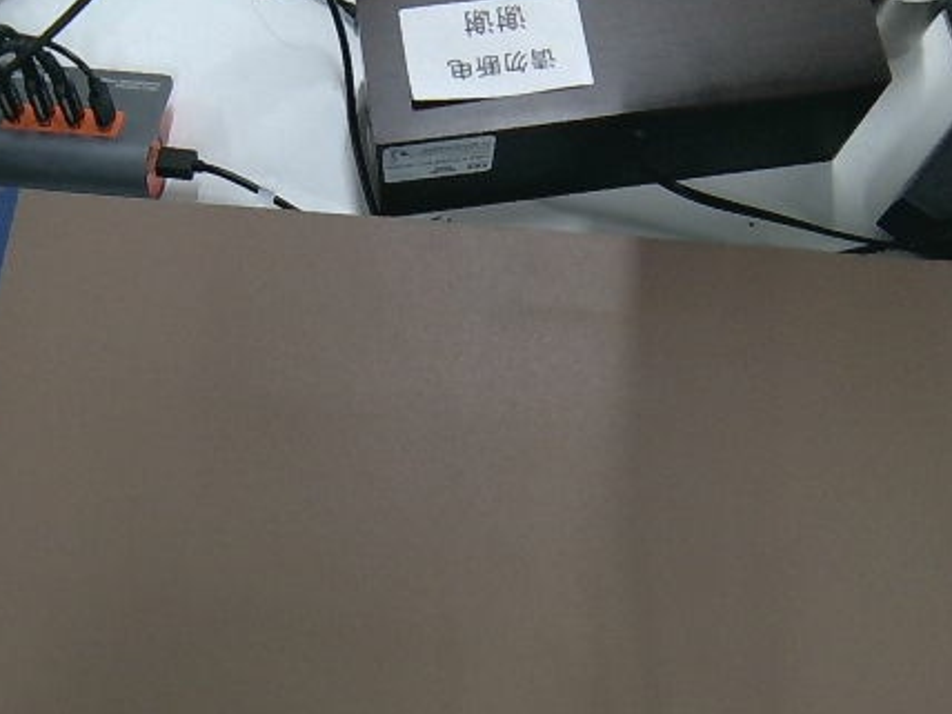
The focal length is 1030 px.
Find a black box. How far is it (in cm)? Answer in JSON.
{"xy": [739, 61], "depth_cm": 45.1}
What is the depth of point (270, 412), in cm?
38.2
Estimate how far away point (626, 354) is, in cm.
38.3
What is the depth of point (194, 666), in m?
0.361
